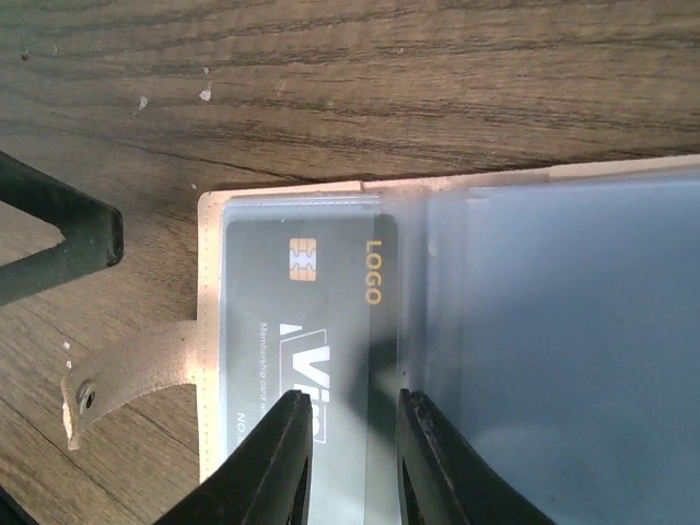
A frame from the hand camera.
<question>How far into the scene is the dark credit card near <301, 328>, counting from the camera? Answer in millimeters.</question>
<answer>Roughly 112 mm.</answer>
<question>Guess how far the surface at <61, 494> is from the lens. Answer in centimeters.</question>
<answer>About 18.9 cm from the camera.</answer>
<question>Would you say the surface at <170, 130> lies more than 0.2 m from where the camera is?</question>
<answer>No</answer>
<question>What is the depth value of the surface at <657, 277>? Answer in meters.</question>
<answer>It's about 0.072 m away.</answer>
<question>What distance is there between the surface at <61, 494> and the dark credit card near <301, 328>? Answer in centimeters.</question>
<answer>~16.4 cm</answer>
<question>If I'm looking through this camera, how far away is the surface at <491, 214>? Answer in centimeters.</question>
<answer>It's about 8.6 cm away.</answer>
